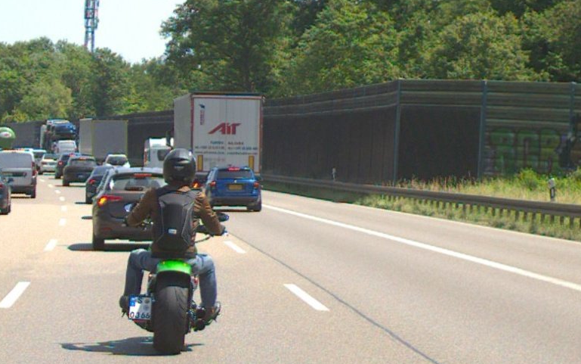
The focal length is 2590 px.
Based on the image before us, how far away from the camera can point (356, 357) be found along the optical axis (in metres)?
21.0

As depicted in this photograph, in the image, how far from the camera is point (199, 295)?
20117 mm

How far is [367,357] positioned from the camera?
20720 millimetres

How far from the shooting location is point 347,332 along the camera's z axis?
960 inches

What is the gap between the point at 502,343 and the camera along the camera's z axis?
22951 millimetres

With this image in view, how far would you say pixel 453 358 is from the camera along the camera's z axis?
68.6 ft

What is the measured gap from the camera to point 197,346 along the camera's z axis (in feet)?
65.9

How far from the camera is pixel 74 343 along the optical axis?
22.3 meters
